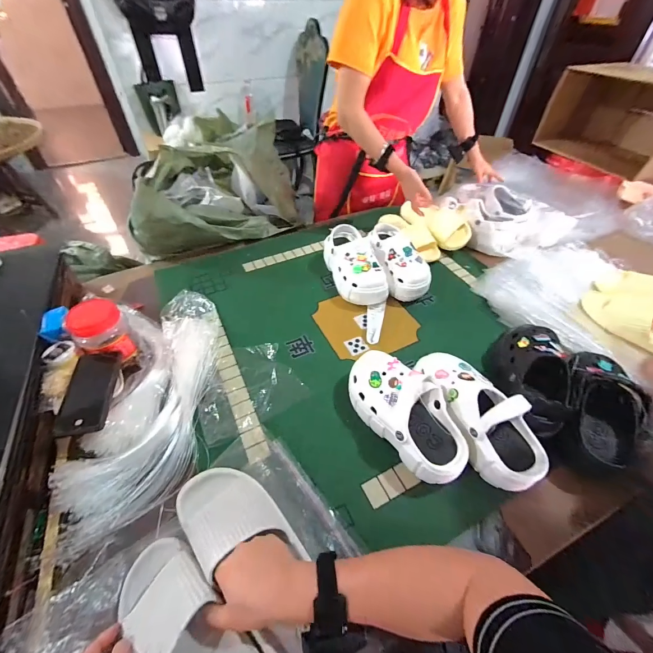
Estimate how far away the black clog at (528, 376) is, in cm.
58.8
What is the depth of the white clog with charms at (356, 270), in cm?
80.2
